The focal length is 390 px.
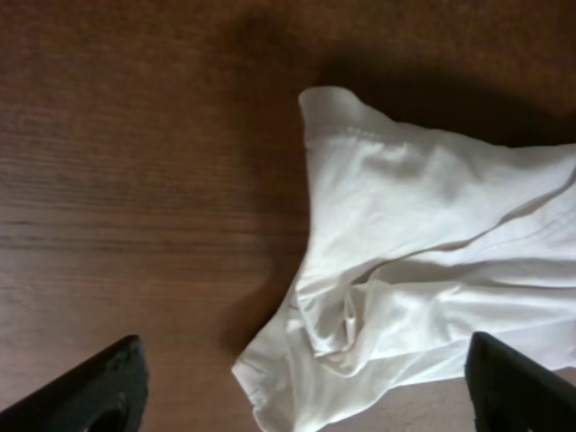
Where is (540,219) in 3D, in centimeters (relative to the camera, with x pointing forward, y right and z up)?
(17.2, 11.6, -0.1)

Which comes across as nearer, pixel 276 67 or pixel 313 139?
pixel 313 139

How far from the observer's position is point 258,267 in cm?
19.1

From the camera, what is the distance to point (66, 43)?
5.44 inches

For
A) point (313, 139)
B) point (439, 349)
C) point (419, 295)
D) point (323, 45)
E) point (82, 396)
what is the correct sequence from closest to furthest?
point (82, 396)
point (313, 139)
point (323, 45)
point (419, 295)
point (439, 349)

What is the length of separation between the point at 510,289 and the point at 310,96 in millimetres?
142

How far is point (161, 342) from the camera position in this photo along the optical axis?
0.20m

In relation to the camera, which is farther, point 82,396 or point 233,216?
point 233,216

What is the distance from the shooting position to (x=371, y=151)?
0.428 ft

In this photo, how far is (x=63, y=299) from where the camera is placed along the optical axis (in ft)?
0.60

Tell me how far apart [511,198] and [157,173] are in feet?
0.49

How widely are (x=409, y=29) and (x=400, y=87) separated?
0.073ft

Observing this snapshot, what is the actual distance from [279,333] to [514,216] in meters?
0.12

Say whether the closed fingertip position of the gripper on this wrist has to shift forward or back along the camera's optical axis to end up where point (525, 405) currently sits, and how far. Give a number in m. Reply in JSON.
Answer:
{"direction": "back", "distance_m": 0.026}

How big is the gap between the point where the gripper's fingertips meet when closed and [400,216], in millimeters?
72

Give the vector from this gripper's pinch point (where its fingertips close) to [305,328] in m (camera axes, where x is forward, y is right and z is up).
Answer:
(0.088, 0.004, -0.019)

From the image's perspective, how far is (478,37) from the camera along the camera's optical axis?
0.521ft

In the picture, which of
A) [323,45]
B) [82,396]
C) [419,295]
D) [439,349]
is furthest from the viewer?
[439,349]

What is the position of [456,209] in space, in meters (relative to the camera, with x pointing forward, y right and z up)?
(0.150, 0.067, 0.003)

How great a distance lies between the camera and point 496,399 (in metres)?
0.08

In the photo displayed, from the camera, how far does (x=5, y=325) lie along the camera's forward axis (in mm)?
183

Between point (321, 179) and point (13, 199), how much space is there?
0.403 feet

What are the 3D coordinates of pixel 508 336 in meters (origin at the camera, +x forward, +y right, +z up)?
(0.218, 0.128, -0.070)

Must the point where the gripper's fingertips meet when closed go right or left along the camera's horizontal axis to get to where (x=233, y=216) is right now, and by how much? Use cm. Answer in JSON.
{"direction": "left", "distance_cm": 2.9}

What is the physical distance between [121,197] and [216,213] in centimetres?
3.9

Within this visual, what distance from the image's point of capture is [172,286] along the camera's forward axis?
0.19 m
